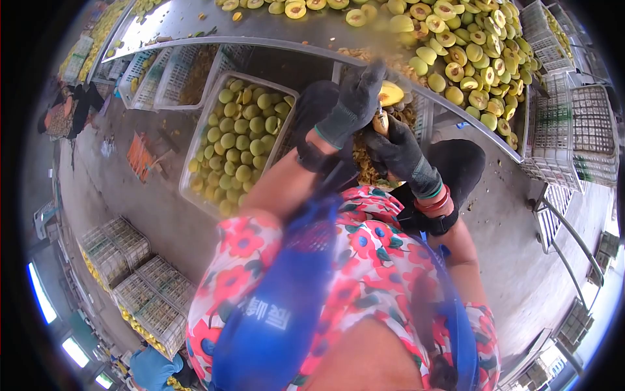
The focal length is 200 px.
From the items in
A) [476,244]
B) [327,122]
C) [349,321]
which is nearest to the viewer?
[349,321]

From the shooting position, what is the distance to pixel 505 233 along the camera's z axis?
86.3cm

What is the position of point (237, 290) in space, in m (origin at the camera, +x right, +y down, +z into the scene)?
(-0.088, 0.086, 0.162)

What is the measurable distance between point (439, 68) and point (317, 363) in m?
0.66

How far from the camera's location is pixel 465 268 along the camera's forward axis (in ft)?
0.92

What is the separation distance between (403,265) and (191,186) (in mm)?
822

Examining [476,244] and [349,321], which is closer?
[349,321]

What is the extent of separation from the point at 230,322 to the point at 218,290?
0.135 feet

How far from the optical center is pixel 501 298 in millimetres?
900

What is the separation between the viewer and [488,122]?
15.99 inches

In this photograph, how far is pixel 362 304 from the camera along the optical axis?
0.18 m

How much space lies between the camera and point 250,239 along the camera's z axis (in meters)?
0.23

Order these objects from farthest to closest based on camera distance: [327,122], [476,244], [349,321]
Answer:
[476,244]
[327,122]
[349,321]

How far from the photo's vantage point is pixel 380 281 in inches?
8.85

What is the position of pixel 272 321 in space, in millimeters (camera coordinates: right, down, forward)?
(-48, 101, 140)

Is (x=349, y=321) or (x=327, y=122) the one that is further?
(x=327, y=122)

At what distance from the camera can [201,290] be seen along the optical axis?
0.523ft

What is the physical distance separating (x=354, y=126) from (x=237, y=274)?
0.23 metres

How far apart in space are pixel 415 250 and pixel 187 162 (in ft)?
2.69

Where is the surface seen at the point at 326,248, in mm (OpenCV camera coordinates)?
(-4, 57, 230)

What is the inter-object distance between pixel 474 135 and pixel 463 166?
610 mm

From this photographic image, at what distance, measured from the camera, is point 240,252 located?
0.21 m
